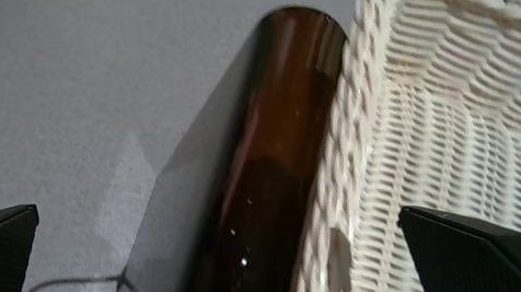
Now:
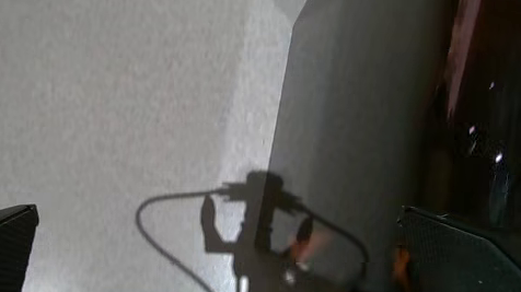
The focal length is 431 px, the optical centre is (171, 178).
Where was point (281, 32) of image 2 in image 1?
[146, 181]
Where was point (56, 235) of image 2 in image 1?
out of view
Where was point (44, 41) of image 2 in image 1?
out of view
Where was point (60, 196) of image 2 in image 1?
out of view
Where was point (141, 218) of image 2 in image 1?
out of view
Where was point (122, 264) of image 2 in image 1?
out of view
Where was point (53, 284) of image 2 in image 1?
out of view
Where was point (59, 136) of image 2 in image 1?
out of view
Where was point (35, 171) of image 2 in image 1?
out of view
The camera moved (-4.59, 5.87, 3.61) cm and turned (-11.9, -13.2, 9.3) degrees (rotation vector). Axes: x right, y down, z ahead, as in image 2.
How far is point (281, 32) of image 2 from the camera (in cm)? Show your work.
Match in image 1: (146, 181)
Lens distortion: small
With the camera's turn undone = (146, 181) rotated by (11.9, 13.2, -9.3) degrees = (240, 86)
Shift in y = 86 − 32 = 54 px
Pixels from centre = 86 − 178 = -92 px
Depth = (focal length × move down − pixels from centre × move ahead) / shift = (431 × 5.87 − (-92) × 3.61) / 54 = (2529.97 − (-332.12)) / 54 = 2862.09 / 54 = 53.0 cm
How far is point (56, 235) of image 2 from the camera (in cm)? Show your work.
Match in image 1: out of view, so can't triangulate
Estimated depth ≈ 55.8 cm
